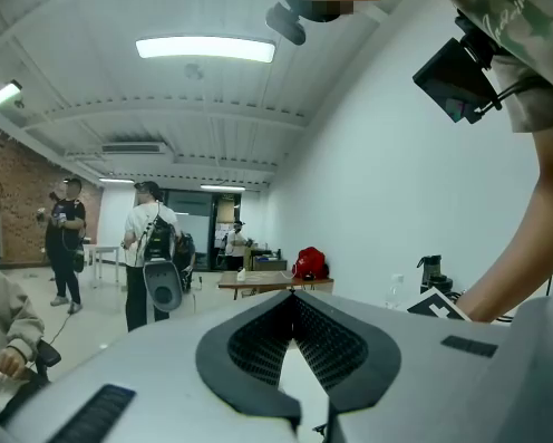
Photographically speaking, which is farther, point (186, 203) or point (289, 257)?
point (186, 203)

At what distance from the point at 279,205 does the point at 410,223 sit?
290.0 centimetres

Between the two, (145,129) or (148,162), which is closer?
(145,129)

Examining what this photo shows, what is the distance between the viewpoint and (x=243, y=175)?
174.44 inches

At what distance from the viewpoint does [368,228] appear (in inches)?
43.47

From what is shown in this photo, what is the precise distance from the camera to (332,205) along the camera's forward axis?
5.234ft

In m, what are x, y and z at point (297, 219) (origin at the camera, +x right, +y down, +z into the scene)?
(0.309, -0.032, 2.515)

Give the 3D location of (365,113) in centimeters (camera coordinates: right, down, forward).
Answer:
(71.5, -88.1, 110.7)

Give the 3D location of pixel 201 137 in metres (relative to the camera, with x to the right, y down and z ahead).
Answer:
(-1.461, -1.575, 2.880)

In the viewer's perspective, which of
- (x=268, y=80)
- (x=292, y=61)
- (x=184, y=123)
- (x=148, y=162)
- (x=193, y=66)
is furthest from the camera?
(x=148, y=162)

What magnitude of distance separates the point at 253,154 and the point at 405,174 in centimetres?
328.6

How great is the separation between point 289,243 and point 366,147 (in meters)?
1.984

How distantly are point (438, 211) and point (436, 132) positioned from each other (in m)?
0.414

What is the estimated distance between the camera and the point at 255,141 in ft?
9.943

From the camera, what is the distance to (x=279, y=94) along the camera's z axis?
6.204ft

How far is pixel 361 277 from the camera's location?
1134mm

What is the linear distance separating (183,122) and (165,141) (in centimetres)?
86.0

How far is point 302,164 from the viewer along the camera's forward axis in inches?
95.99

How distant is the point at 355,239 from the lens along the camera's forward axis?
4.077 feet

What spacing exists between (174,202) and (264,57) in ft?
14.665

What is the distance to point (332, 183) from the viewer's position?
63.03 inches

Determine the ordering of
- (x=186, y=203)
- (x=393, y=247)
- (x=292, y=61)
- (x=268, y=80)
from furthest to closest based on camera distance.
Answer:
(x=186, y=203) → (x=268, y=80) → (x=292, y=61) → (x=393, y=247)

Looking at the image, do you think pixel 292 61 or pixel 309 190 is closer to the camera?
pixel 292 61
